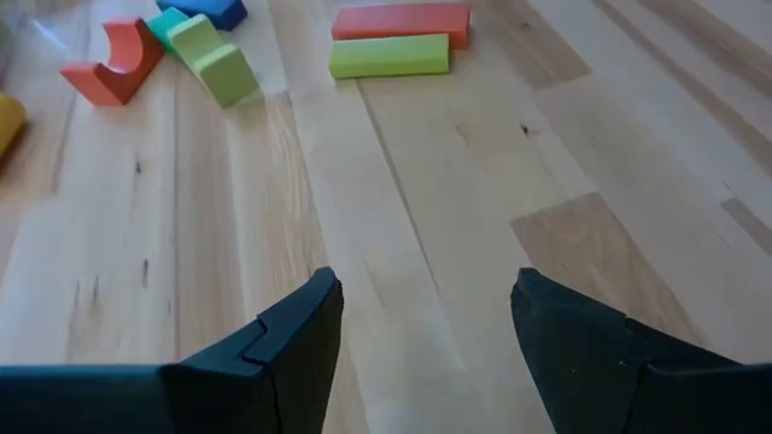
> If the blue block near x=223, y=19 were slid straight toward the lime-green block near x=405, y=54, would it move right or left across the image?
right
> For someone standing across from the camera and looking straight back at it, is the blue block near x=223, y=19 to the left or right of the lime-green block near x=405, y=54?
right
